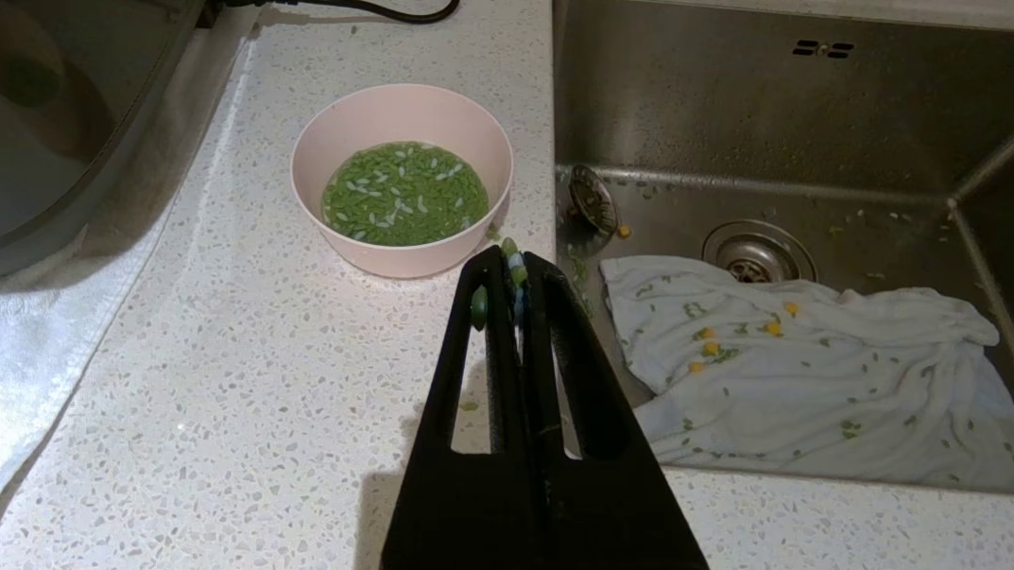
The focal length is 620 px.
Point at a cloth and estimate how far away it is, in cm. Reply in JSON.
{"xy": [811, 371], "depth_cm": 55.2}
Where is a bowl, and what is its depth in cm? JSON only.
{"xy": [406, 260], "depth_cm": 31.5}
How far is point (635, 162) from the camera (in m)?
0.66
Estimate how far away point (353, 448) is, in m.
0.30
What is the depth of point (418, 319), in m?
0.33
